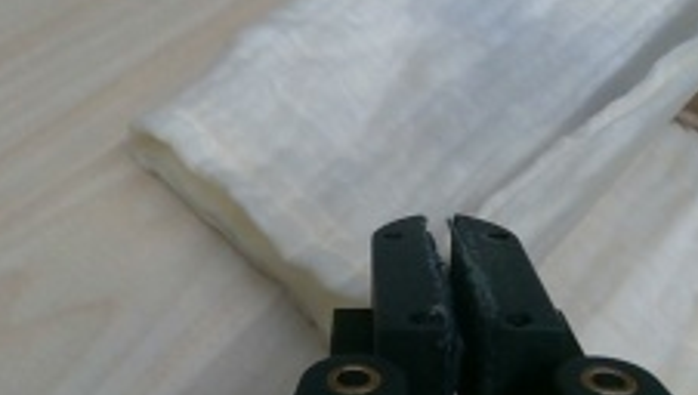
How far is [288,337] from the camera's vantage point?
0.502 ft

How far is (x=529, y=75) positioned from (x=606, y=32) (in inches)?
1.33

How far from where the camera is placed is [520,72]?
0.655ft

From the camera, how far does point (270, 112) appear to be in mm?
188

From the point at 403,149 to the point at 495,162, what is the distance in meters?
0.03

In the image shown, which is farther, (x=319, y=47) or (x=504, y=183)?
(x=319, y=47)

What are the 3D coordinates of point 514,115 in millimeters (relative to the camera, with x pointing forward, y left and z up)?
(191, -47, 23)

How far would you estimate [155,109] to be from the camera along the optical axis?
0.19m

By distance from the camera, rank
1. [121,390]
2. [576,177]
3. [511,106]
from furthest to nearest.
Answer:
1. [511,106]
2. [576,177]
3. [121,390]

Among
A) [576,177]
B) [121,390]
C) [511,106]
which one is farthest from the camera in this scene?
[511,106]

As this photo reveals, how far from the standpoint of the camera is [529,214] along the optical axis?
0.17 m

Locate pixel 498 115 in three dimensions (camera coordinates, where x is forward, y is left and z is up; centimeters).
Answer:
(19.1, -4.3, 2.3)

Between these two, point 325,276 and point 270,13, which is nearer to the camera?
point 325,276

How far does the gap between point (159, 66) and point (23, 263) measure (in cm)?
6.8

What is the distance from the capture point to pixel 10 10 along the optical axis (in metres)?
0.21

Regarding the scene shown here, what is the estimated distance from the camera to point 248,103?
0.621ft

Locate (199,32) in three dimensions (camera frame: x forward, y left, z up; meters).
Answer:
(0.204, 0.044, 0.049)

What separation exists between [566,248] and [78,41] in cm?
14.9

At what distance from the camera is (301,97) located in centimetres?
19.2

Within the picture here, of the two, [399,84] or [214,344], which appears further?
[399,84]

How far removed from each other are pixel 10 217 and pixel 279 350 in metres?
0.07

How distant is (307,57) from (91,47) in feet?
0.20

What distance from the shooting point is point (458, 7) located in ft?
0.70
